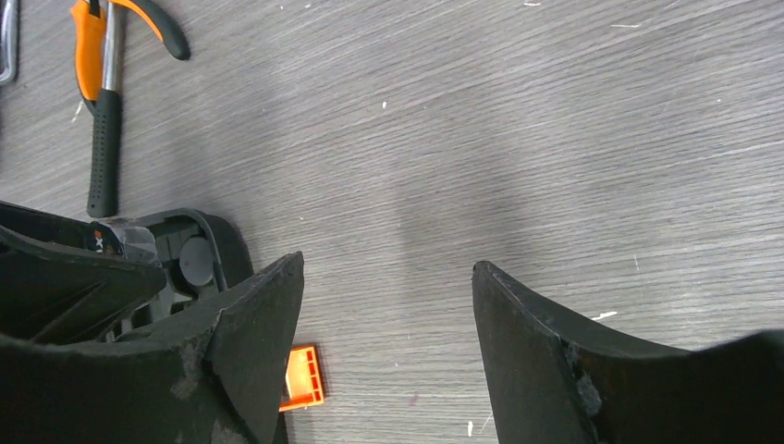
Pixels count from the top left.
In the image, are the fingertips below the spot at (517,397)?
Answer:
no
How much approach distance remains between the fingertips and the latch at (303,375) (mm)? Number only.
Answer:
6
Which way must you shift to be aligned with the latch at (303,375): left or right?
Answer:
left
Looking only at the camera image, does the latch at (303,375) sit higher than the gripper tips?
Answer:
no
